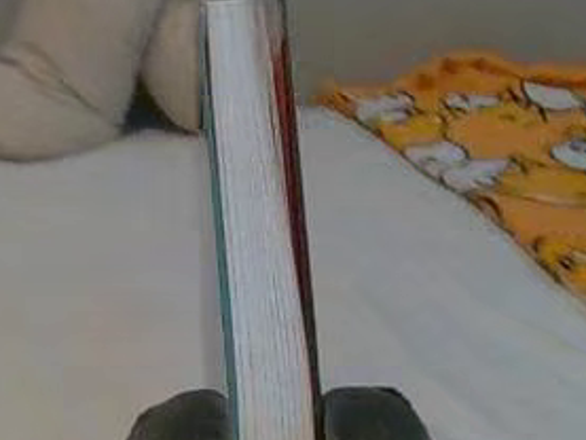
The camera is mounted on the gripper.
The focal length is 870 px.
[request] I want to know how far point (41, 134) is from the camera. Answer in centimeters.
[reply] 103.5
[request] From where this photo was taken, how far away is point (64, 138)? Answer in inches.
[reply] 41.4
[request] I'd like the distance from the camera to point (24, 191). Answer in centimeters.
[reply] 90.8
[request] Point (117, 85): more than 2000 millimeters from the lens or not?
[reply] nope
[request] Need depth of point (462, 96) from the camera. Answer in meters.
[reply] 1.293
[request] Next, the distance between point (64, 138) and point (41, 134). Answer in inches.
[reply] 1.2
